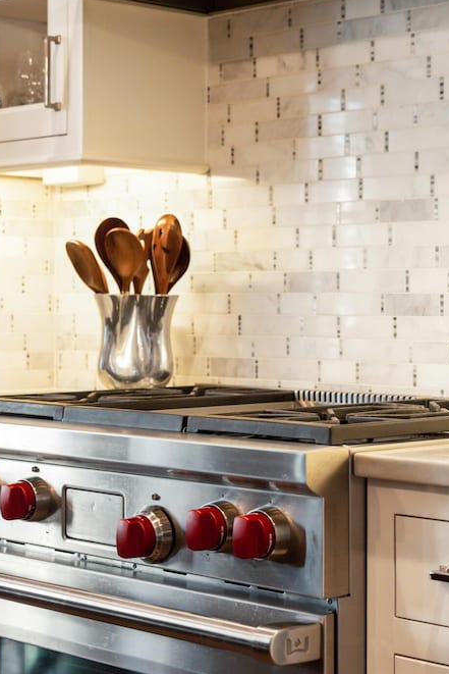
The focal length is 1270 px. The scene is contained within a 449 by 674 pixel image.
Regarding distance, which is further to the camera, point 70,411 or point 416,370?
point 416,370

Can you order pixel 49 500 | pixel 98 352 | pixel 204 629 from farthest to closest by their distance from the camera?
pixel 98 352
pixel 49 500
pixel 204 629

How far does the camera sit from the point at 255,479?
157cm

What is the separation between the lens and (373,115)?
2350 mm

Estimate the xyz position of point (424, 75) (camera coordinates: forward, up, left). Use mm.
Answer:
(2266, 465, -356)

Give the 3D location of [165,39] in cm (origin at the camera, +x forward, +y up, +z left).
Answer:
(258, 61, 12)

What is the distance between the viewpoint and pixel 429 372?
7.43 feet

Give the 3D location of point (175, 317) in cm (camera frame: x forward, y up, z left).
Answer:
(271, 4, 10)

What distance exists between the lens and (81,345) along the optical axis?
114 inches

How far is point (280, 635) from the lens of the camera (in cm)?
145

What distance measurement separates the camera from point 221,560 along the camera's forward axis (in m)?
1.62

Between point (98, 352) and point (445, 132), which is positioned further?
point (98, 352)

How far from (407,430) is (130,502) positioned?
387mm

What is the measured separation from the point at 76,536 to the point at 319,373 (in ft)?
2.49

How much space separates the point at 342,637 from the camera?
1.51 metres

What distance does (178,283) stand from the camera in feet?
8.89

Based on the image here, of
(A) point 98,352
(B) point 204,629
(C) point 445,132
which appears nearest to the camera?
(B) point 204,629

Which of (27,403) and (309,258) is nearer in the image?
(27,403)

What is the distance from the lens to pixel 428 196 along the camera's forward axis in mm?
2265

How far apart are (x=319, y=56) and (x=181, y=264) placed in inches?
19.3

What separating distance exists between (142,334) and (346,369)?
404 millimetres

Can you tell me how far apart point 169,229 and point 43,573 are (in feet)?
2.93

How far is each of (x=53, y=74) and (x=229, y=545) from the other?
1.21 metres
